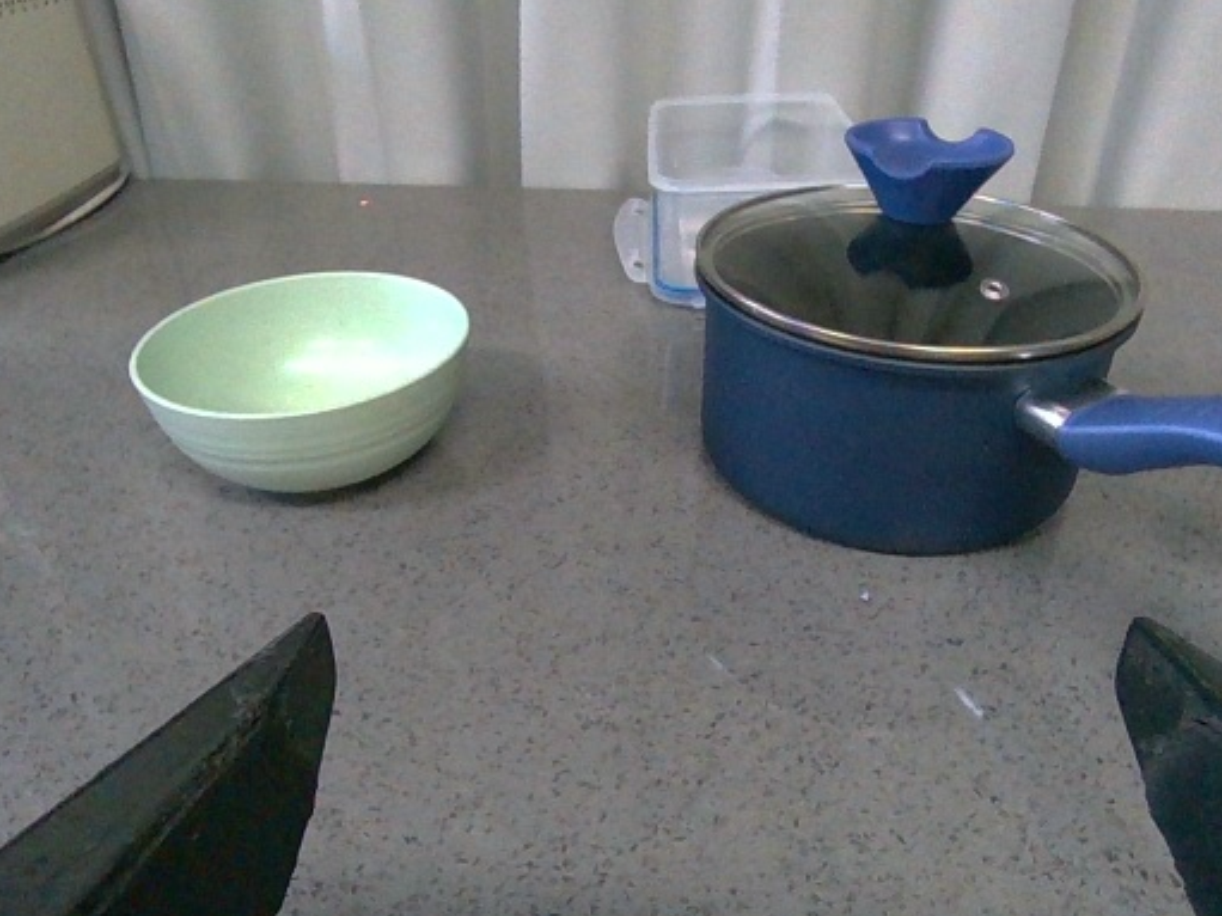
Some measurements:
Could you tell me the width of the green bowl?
12cm
